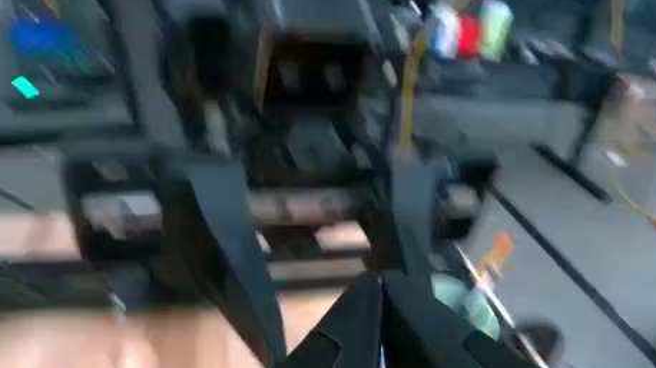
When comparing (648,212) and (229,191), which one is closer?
(229,191)

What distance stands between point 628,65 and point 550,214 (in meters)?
0.896

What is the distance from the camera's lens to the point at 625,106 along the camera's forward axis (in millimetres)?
4038

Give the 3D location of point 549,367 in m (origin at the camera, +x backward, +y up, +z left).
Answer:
(-0.509, -0.209, -0.252)

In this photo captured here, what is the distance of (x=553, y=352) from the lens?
0.519 m

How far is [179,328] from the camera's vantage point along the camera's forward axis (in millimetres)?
491

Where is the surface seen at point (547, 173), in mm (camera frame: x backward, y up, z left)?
(-3047, 65, -1465)

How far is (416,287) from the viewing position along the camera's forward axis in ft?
0.306

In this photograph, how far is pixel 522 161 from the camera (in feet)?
10.413

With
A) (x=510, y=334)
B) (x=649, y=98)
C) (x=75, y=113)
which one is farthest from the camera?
(x=649, y=98)

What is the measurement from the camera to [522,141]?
3.479 m

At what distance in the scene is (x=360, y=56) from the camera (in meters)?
0.185

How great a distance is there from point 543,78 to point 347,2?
14.821 feet

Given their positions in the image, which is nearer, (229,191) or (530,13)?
(229,191)

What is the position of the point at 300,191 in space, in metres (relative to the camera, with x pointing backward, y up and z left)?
(-0.196, -0.003, 0.012)

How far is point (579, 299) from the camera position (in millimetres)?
1945

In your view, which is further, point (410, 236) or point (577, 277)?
point (577, 277)

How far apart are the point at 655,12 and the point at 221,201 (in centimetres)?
517.8

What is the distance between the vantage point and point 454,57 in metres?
2.120

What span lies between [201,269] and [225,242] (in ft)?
0.079

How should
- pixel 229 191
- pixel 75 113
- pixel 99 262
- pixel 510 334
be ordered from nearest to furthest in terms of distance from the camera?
1. pixel 229 191
2. pixel 99 262
3. pixel 510 334
4. pixel 75 113

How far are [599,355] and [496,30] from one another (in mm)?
1450

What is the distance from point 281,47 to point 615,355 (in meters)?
1.997
